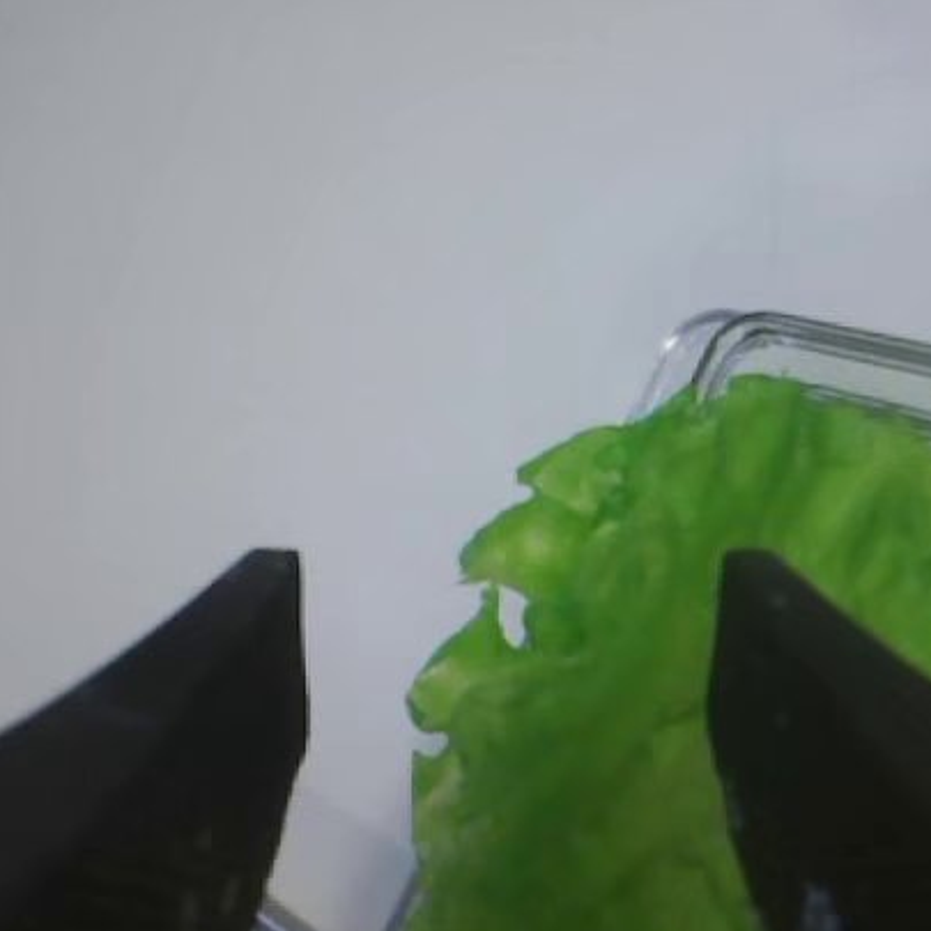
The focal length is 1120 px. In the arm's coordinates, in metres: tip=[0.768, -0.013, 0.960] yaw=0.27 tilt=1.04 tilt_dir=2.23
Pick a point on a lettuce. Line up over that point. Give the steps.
Lettuce: pixel (568, 821)
Where the gripper would land: (846, 816)
Error right in the picture ≈ -0.016 m
Error up in the picture ≈ -0.012 m
Picture right, in the arm's axes = (cos(yaw), sin(yaw)) = (cos(0.27), sin(0.27)) = (0.964, 0.267)
Picture up, in the arm's axes = (-sin(yaw), cos(yaw)) = (-0.267, 0.964)
Move = error right × picture right + error up × picture up = -0.016 × (0.964, 0.267) + (-0.012) × (-0.267, 0.964) = (-0.012, -0.016) m
New position = tip + move = (0.768, -0.013) + (-0.012, -0.016) = (0.756, -0.029) m
Distance to move = √((-0.012)² + (-0.016)²) = 0.02000 m
Lined up before moving (within 0.02 m)? 0.02000 ≥ 0.02, so no
